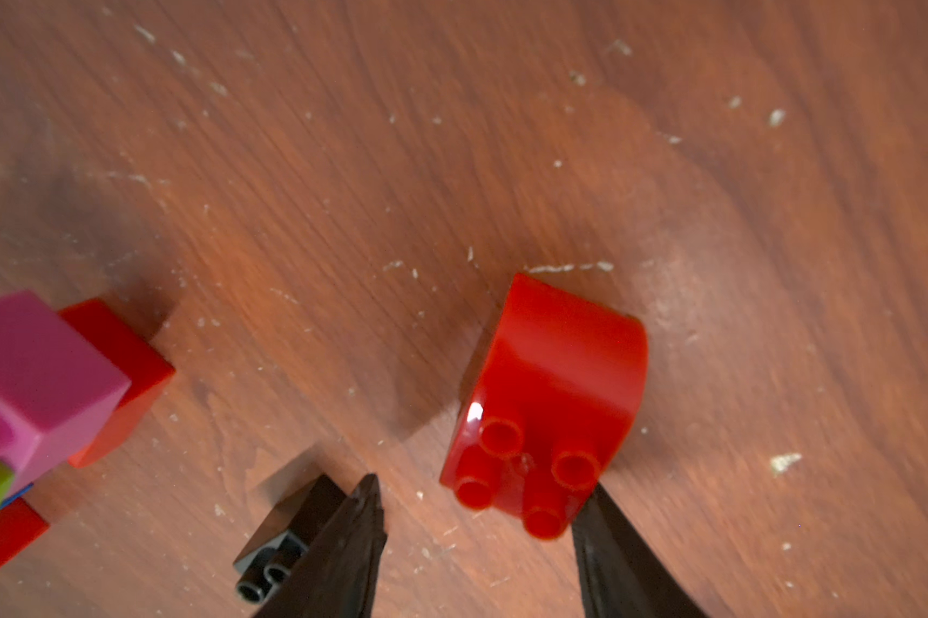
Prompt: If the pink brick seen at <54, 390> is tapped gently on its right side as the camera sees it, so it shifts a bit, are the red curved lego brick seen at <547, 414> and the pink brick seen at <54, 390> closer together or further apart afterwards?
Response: further apart

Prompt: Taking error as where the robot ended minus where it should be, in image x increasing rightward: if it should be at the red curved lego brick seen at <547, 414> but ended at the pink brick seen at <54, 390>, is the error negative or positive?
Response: negative

